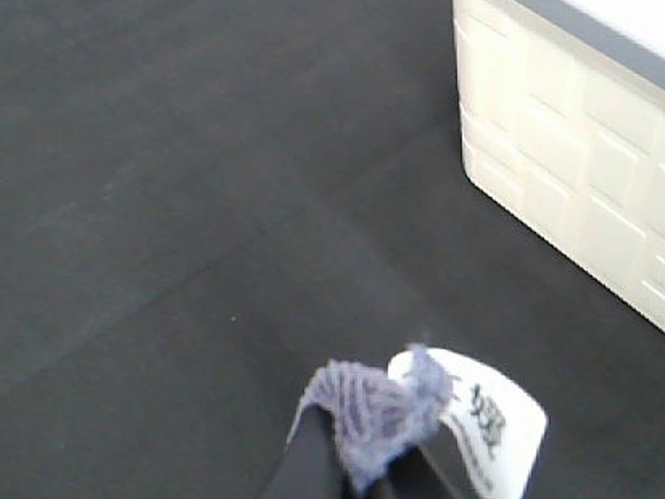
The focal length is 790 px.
pixel (181, 15) depth value: 75.7 centimetres
distance from camera to pixel (599, 190): 46.7 centimetres
pixel (432, 496)/pixel (498, 248) farther from lens: pixel (498, 248)
